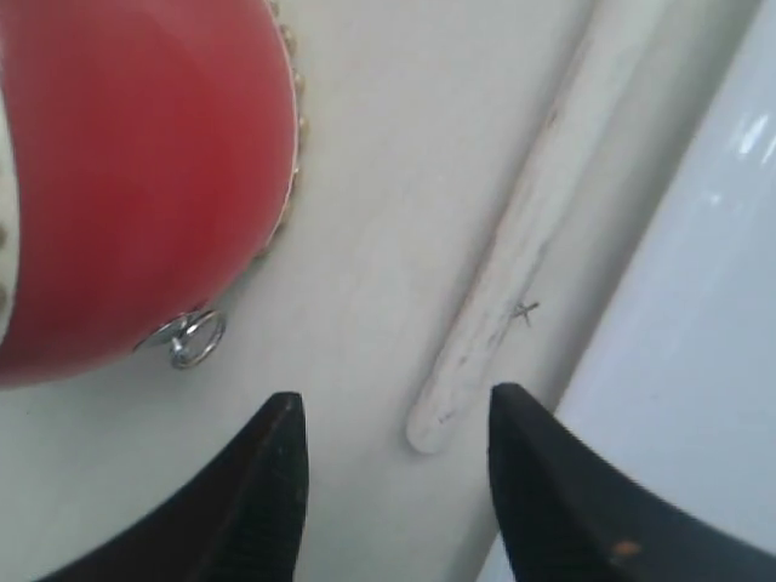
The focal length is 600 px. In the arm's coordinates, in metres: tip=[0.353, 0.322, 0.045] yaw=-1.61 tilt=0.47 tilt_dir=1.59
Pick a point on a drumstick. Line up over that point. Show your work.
Drumstick: at (509, 268)
Going straight down, the gripper lands at: (482, 323)
Gap right in the image ≈ 0.005 m
Gap up in the image ≈ 0.017 m
Image right, in the arm's axes = (cos(yaw), sin(yaw)) = (cos(-1.61), sin(-1.61)) = (-0.039, -0.999)
Image up, in the arm's axes = (-sin(yaw), cos(yaw)) = (0.999, -0.039)
Move = gap right · image right + gap up · image up = 0.005 · (-0.039, -0.999) + 0.017 · (0.999, -0.039) = (0.017, -0.006) m
New position = tip + move = (0.353, 0.322) + (0.017, -0.006) = (0.370, 0.316) m
Distance to move = √(0.017² + (-0.006)²) = 0.018 m
Lined up already (within 0.02 m)? 0.018 < 0.02, so yes
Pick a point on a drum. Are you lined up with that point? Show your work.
Drum: at (123, 182)
Going straight down, the gripper lands at: (482, 323)
Gap right in the image ≈ -0.049 m
Gap up in the image ≈ 0.048 m
Image right, in the arm's axes = (cos(yaw), sin(yaw)) = (cos(-1.61), sin(-1.61)) = (-0.039, -0.999)
Image up, in the arm's axes = (-sin(yaw), cos(yaw)) = (0.999, -0.039)
Move = gap right · image right + gap up · image up = -0.049 · (-0.039, -0.999) + 0.048 · (0.999, -0.039) = (0.050, 0.047) m
New position = tip + move = (0.353, 0.322) + (0.050, 0.047) = (0.403, 0.369) m
Distance to move = √(0.050² + 0.047²) = 0.069 m
Lined up (within 0.02 m)? 0.069 ≥ 0.02, so no
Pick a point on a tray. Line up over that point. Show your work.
Tray: at (709, 365)
Going straight down, the gripper lands at: (482, 323)
Gap right in the image ≈ 0.057 m
Gap up in the image ≈ 0.002 m
Image right, in the arm's axes = (cos(yaw), sin(yaw)) = (cos(-1.61), sin(-1.61)) = (-0.039, -0.999)
Image up, in the arm's axes = (-sin(yaw), cos(yaw)) = (0.999, -0.039)
Move = gap right · image right + gap up · image up = 0.057 · (-0.039, -0.999) + 0.002 · (0.999, -0.039) = (0.000, -0.057) m
New position = tip + move = (0.353, 0.322) + (0.000, -0.057) = (0.353, 0.265) m
Distance to move = √(0.000² + (-0.057)²) = 0.057 m
Lined up already (within 0.02 m)? 0.057 ≥ 0.02, so no
